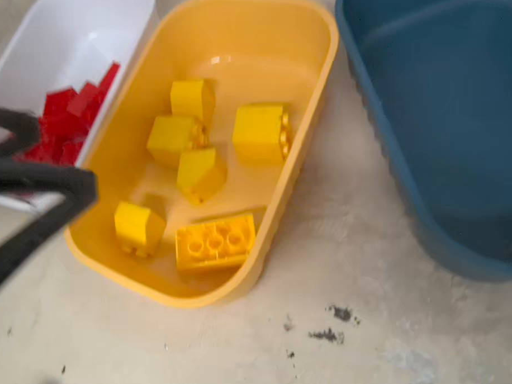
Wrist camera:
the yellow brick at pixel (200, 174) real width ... 4 centimetres
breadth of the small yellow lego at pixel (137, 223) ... 4 centimetres
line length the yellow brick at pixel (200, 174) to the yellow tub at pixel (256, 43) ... 14 centimetres
